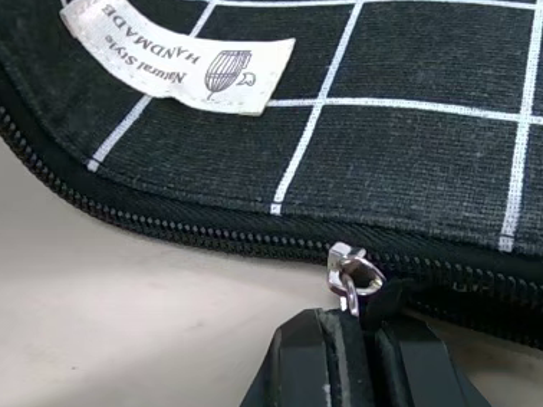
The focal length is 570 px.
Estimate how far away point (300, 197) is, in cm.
10.0
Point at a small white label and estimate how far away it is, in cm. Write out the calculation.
Position in the image: (175, 63)
Edge pixels: (61, 17), (276, 85)
Apparent span = √((276 - 61)² + (85 - 17)²) = 225 px
True span ≈ 5.0 cm
Depth = focal length · true span / apparent span = 570 · 5.0 / 225 = 12.7 cm
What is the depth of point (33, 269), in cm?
11.1
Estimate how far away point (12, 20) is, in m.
0.11
